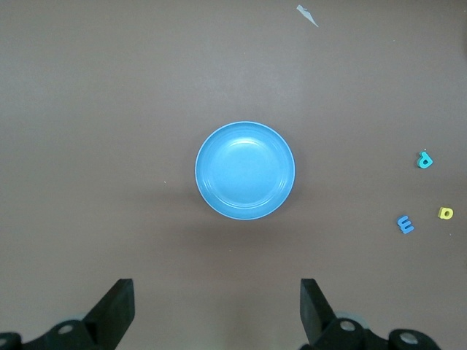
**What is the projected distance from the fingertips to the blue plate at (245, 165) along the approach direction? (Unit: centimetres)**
41.6 centimeters

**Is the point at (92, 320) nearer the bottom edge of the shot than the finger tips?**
yes

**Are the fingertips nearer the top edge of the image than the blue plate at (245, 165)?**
no

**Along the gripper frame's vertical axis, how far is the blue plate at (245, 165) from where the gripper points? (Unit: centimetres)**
up by 5.1 centimeters

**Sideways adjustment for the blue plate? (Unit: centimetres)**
right by 2.9 centimeters

